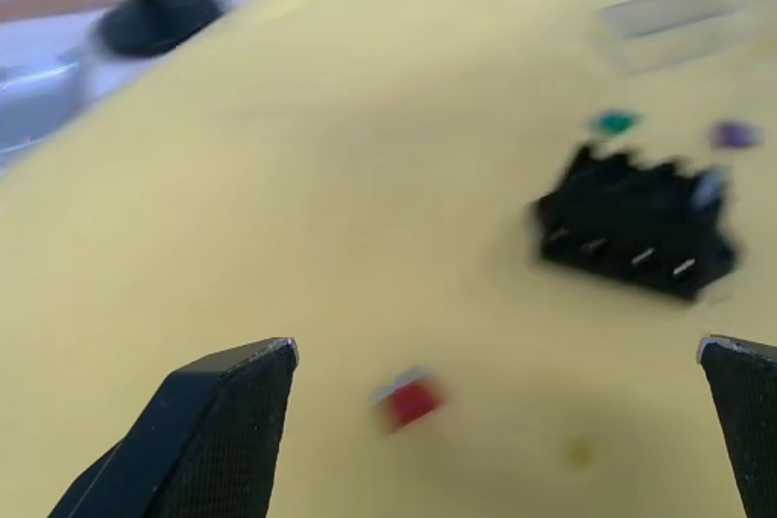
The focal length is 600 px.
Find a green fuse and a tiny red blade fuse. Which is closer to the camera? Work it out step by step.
Green fuse: pixel (613, 122), depth ~ 29.3 cm
Tiny red blade fuse: pixel (410, 397), depth ~ 19.7 cm
Comparison: 19.7 < 29.3
Closer: tiny red blade fuse
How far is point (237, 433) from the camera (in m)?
0.076
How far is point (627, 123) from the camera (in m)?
0.290
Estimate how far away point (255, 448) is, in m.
0.083
